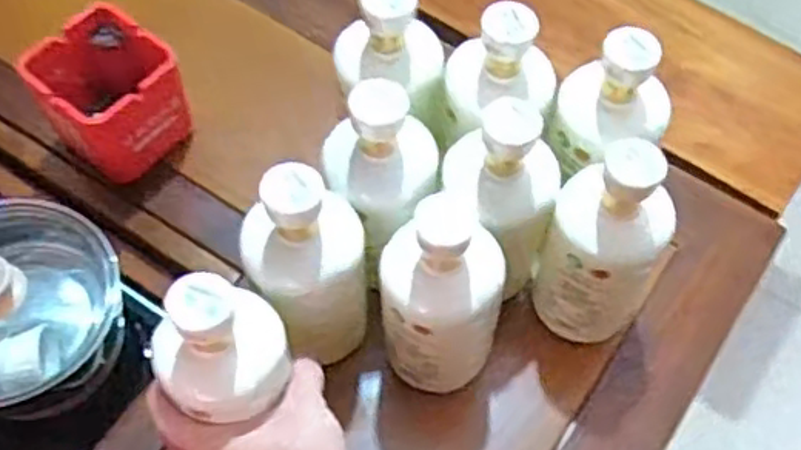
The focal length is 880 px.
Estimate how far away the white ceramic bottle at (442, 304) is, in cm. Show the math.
Opposite edges: (442, 191), (442, 394)
Physical span ~ 14.0 cm
Span in pixels = 394 - 191 = 203 px
Depth = focal length * physical span / span in pixels = 880 * 14.0 / 203 = 60.7 cm
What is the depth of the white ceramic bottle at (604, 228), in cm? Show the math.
Opposite edges: (637, 137), (581, 343)
Physical span ~ 15.4 cm
Span in pixels = sqrt((637 - 581)**2 + (343 - 137)**2) = 213 px
Depth = focal length * physical span / span in pixels = 880 * 15.4 / 213 = 63.6 cm
